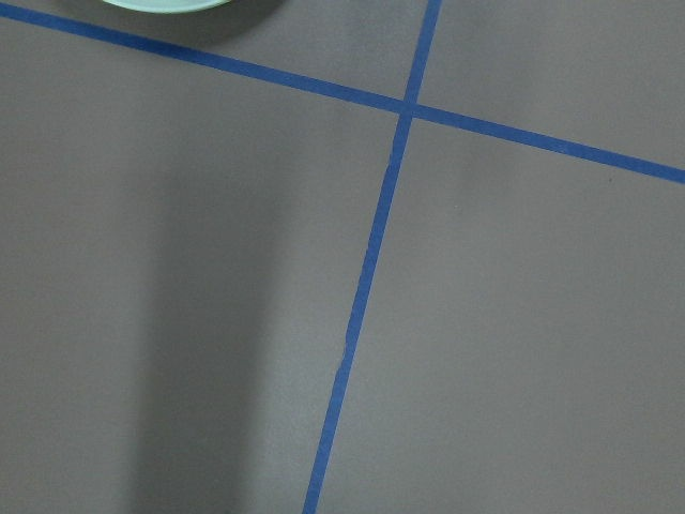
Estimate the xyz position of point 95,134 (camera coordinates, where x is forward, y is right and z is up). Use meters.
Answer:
(0.375, -0.188, 0.092)

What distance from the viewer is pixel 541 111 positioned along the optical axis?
38.2cm

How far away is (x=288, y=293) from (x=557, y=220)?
218 mm

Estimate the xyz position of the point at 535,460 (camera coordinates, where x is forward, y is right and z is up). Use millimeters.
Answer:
(396, 155, -165)

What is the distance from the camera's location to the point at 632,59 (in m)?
0.381

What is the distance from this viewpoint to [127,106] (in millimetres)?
375

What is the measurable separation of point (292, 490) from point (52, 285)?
0.247m

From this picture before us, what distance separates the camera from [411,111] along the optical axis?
37.9cm

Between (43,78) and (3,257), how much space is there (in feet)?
0.458

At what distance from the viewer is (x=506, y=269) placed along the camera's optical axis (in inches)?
15.26

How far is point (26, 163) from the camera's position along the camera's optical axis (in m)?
0.375

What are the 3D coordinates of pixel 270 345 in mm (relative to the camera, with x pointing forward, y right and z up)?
(387, -57, -71)

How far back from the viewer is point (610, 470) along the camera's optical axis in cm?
39.8

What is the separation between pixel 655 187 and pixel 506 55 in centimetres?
15.7

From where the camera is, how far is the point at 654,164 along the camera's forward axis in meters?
0.386

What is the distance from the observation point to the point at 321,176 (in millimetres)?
381

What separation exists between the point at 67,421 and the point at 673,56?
0.552 metres

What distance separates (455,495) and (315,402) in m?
0.136
